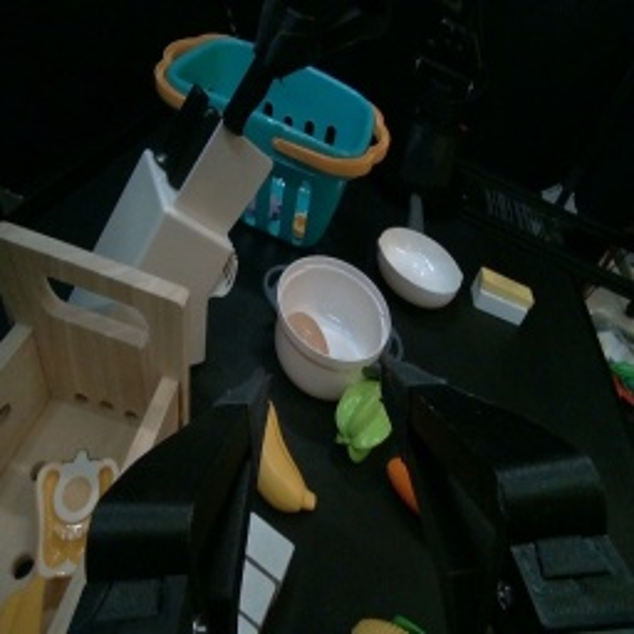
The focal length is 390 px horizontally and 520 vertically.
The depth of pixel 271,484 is 30.2 cm.
